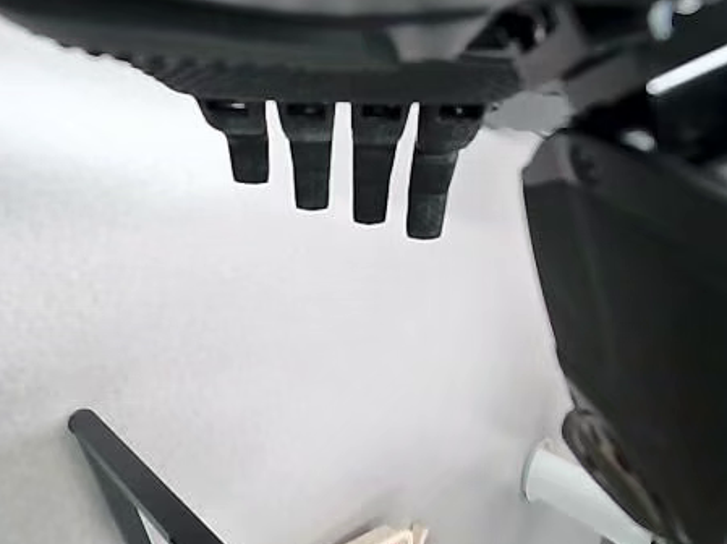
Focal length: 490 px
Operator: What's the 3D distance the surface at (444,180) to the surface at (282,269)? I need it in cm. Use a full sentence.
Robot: The real-world distance between the surface at (444,180) and the surface at (282,269) is approximately 75.2 centimetres.
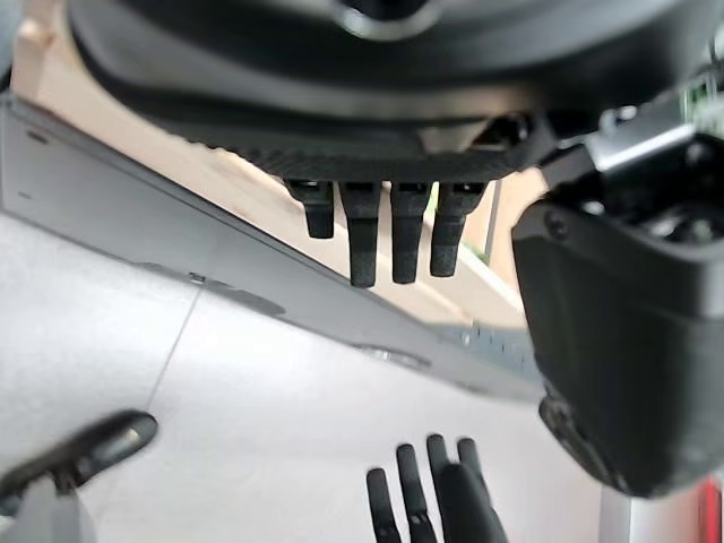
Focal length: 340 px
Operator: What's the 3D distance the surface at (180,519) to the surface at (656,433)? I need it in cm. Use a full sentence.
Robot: The real-world distance between the surface at (180,519) and the surface at (656,433) is approximately 71.6 centimetres.
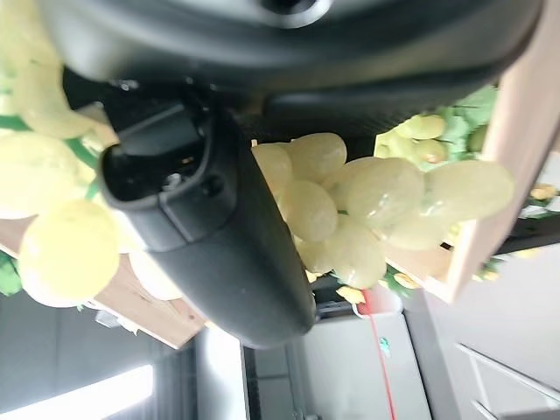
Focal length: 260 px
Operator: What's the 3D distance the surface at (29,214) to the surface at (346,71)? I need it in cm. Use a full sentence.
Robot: The real-world distance between the surface at (29,214) and the surface at (346,71) is approximately 10.0 centimetres.
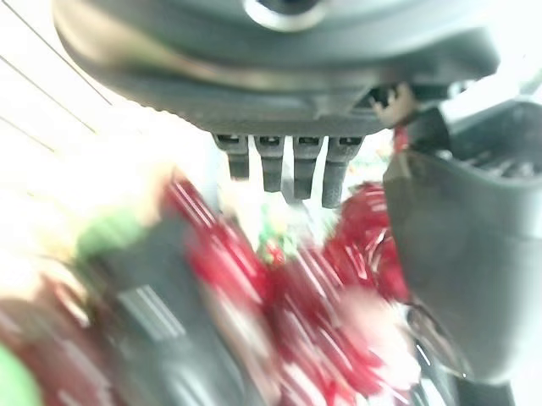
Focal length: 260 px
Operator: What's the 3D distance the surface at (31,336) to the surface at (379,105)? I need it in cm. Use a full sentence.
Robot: The real-world distance between the surface at (31,336) and the surface at (379,105) is approximately 23.0 centimetres.
